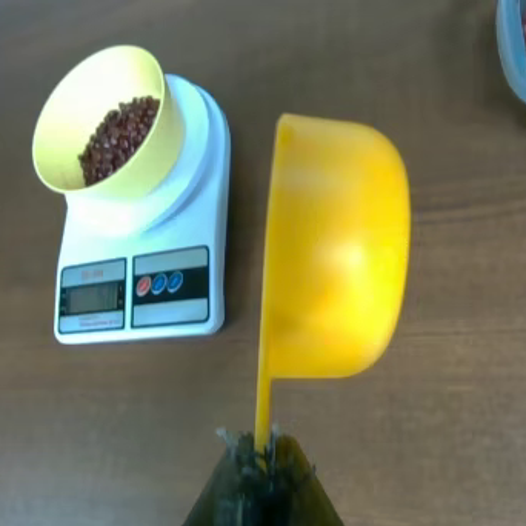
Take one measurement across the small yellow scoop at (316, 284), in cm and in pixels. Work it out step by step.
Real size ≈ 2.9 cm
Edges: (263, 281), (404, 290)
Size in pixels = sqrt((404 - 263)^2 + (290 - 281)^2) = 141 px
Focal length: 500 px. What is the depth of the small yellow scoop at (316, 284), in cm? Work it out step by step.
Distance = focal length * real size / size in pixels = 500 * 2.9 / 141 = 10.3 cm
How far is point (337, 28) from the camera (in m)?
0.405
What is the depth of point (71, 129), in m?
0.400
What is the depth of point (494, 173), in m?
0.315
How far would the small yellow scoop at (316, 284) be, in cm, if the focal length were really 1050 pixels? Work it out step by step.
Distance = focal length * real size / size in pixels = 1050 * 2.9 / 141 = 21.6 cm
